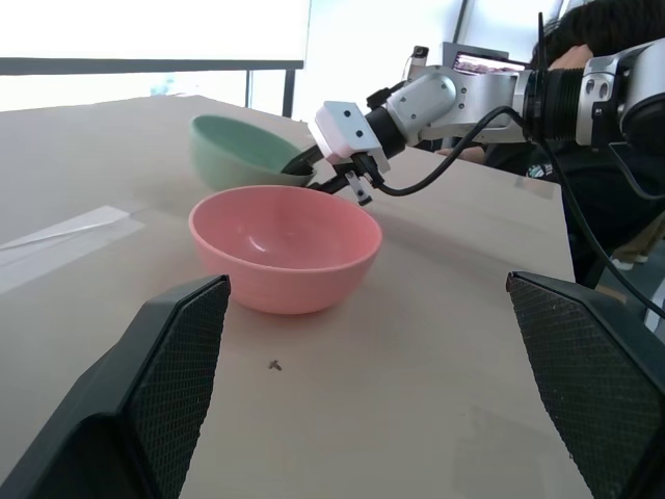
Which is farther out, point 630,26 or point 381,96? Reply in plain English.
Of point 630,26 and point 381,96, the one sitting further away is point 630,26.
depth from camera for point 578,50
Measure in millimeters. Reply in plain English.
The scene depth at point 578,50 is 795 mm.
depth from camera for point 430,111
Measure in millimeters. Reply in plain English.
The scene depth at point 430,111 is 379 mm.
How far does point 289,182 lie from the point of view of this shot in millimeters? Reply in plain English.
By my estimate, point 289,182 is 410 mm from the camera.
Okay, point 337,216 versus point 580,375: which one's closer to the camera? Reply in plain English.
Of point 337,216 and point 580,375, the one in front from the camera's view is point 580,375.
how far between point 289,182 and point 430,111
Measure in millimeters. Reply in plain English.
The 3D distance between point 289,182 and point 430,111 comes to 151 mm.
